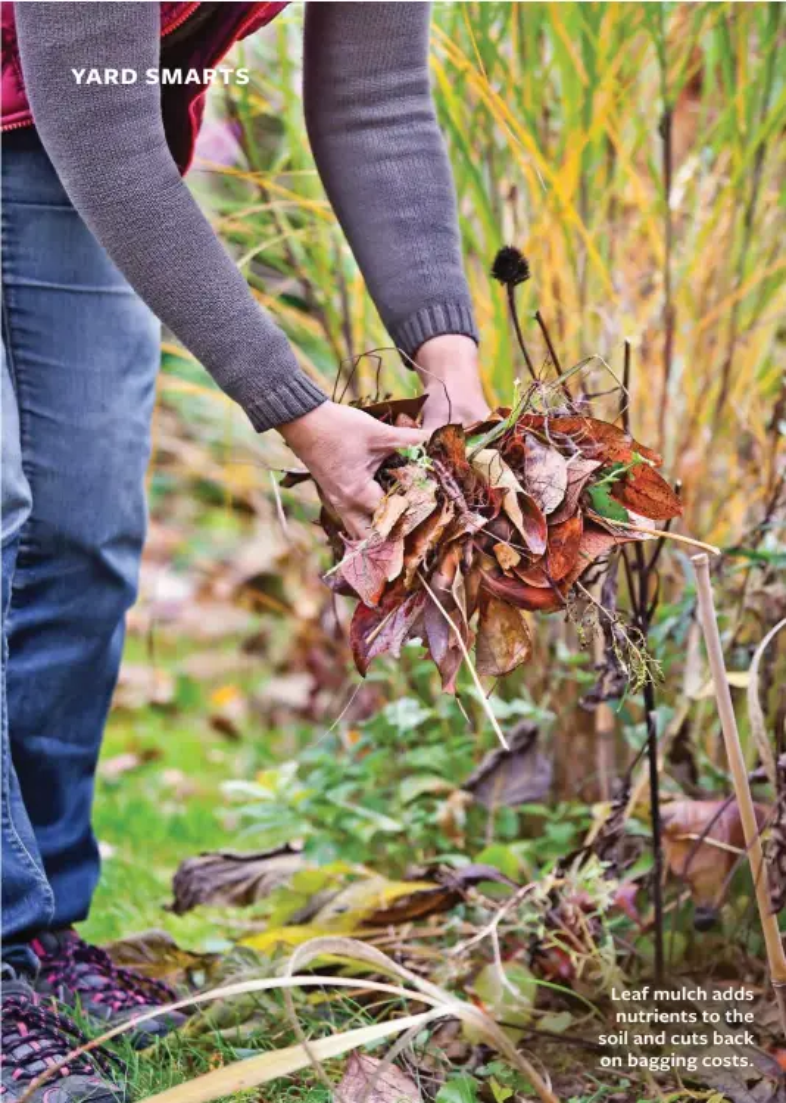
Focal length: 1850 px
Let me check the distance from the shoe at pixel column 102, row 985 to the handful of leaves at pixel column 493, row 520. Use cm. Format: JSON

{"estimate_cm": 75}

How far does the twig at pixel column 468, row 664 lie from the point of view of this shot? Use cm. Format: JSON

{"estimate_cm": 162}

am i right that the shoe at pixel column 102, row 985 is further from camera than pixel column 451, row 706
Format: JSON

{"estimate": false}

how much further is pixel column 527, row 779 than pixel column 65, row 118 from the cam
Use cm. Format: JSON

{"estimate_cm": 70}

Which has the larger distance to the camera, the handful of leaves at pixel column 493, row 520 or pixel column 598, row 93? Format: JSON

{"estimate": "pixel column 598, row 93"}

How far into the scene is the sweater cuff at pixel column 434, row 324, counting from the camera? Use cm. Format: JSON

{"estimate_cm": 189}

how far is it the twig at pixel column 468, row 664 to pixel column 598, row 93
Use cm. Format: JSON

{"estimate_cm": 102}

